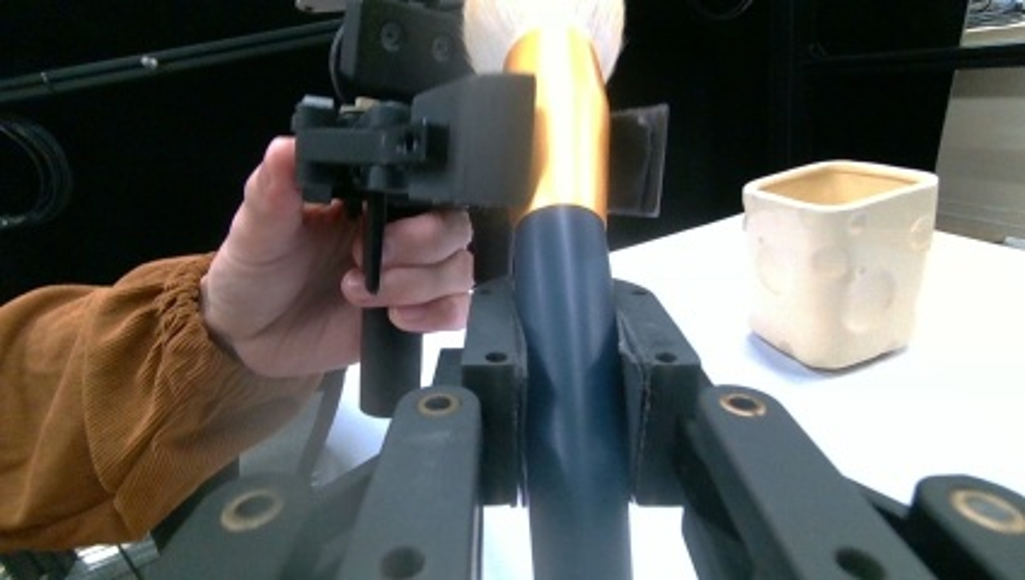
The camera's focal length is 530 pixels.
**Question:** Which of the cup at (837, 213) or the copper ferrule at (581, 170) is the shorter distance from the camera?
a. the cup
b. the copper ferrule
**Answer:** b

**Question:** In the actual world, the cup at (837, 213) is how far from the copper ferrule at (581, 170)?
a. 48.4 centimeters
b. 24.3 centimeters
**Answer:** b

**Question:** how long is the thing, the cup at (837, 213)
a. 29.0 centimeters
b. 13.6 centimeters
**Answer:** b

